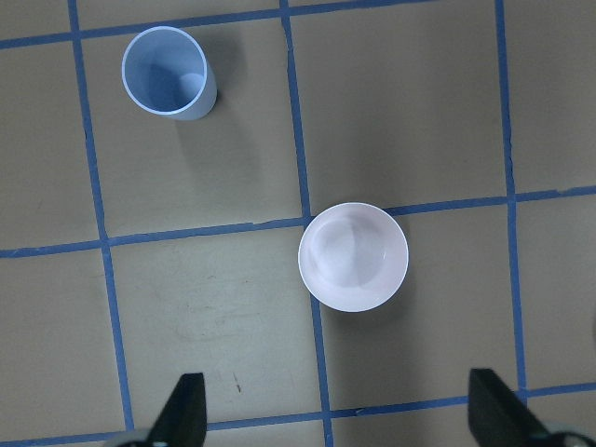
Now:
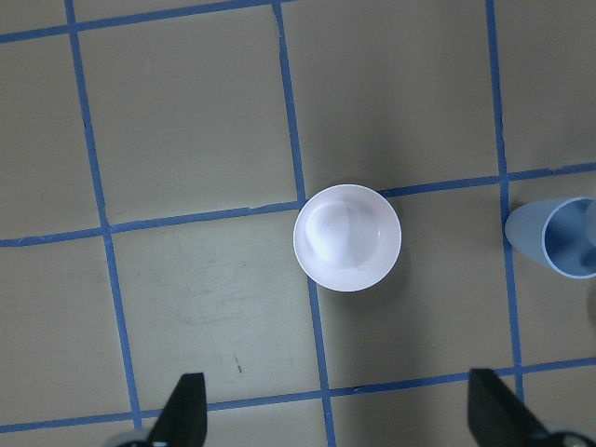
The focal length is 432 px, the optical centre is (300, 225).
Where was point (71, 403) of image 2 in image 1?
[63, 421]
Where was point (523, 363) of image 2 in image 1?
[528, 387]
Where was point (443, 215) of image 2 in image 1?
[450, 235]
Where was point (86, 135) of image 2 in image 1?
[86, 145]
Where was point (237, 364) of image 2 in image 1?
[237, 383]
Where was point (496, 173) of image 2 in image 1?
[504, 194]
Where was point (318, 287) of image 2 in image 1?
[322, 306]
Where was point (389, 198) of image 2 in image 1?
[396, 217]
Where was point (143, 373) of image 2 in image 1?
[139, 391]
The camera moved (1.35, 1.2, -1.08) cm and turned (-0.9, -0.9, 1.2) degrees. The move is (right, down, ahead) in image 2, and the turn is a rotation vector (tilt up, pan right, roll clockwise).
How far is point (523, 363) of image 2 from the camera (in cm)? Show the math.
Match in image 1: (528, 387)
Lens distortion: small
Corrected for the turn = (528, 387) rotated by (0.9, 0.9, -1.2) degrees = (539, 376)
Disparity in x = 539 - 523 = 16 px
Pixels from centre = 539 - 300 = 239 px
Depth = (focal length * move right - pixels from centre * move ahead) / disparity = (432 * 1.35 - 239 * (-1.08)) / 16 = (583.2 - (-258.12)) / 16 = 841.32 / 16 = 52.6 cm
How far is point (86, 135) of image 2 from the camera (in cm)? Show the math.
Match in image 1: (86, 145)
Lens distortion: small
Corrected for the turn = (86, 145) rotated by (0.9, 0.9, -1.2) degrees = (92, 143)
Disparity in y = 143 - 135 = 8 px, too small to triangulate
Depth by eye ~ 51.1 cm
